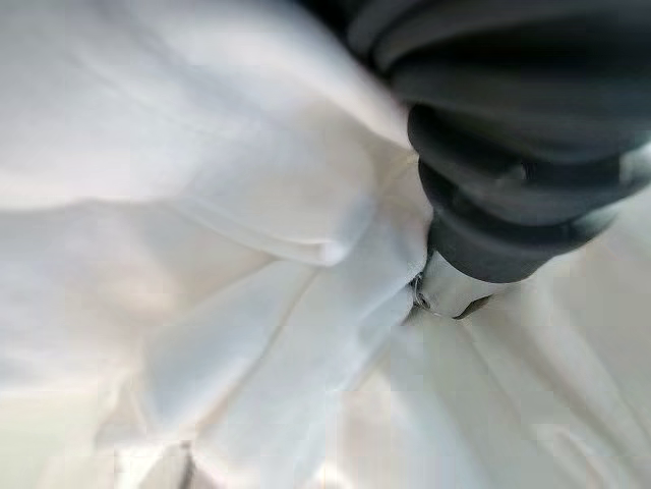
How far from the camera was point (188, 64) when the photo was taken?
8.0 centimetres

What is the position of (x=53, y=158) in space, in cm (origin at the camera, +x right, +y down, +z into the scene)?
(-7.4, -2.8, 8.5)

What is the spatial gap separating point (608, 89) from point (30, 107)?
0.398 feet

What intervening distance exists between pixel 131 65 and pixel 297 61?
4.0 centimetres

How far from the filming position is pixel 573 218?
0.296 ft

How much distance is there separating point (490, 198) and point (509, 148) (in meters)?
0.013

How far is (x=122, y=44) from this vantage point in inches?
2.96

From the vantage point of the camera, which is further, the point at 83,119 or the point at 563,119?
the point at 83,119

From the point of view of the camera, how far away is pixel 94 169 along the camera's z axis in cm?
8.9

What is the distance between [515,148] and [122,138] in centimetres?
9.8

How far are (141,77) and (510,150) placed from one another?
0.090 meters

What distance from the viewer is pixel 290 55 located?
77 millimetres

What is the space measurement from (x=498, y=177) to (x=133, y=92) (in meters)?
0.092

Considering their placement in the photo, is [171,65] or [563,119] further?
[171,65]

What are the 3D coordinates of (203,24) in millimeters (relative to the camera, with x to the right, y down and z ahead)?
(-29, -54, 73)

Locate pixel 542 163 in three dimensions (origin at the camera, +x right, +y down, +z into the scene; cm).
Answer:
(4.7, -2.2, 7.2)

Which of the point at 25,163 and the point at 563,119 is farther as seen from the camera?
the point at 25,163

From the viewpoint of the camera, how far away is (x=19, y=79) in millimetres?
73

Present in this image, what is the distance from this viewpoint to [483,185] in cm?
7.8

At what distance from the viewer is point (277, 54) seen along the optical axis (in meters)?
0.077

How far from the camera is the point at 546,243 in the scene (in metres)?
0.095
